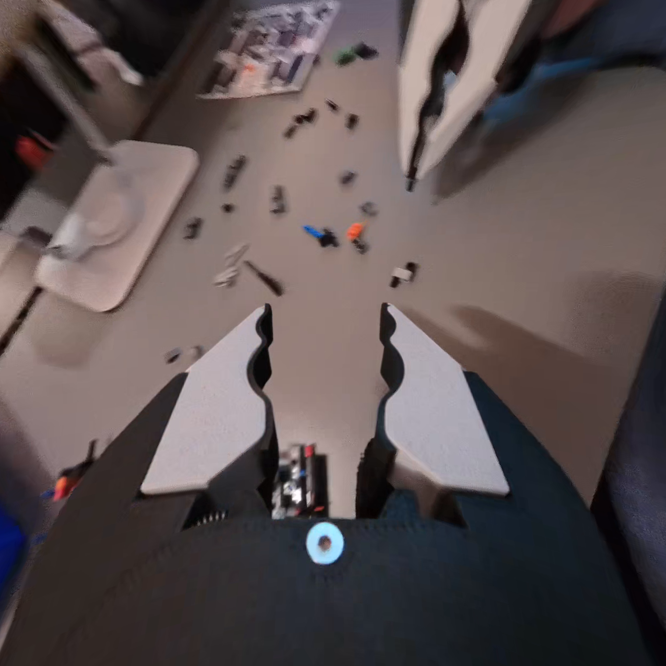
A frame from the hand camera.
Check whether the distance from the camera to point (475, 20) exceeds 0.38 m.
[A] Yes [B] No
B

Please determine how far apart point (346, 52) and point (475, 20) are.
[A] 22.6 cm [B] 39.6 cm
A

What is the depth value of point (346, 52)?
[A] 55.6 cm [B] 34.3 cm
B

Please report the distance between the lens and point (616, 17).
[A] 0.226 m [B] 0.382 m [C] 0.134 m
A

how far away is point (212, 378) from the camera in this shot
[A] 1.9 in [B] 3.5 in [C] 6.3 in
B

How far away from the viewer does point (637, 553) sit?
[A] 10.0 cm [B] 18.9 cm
B

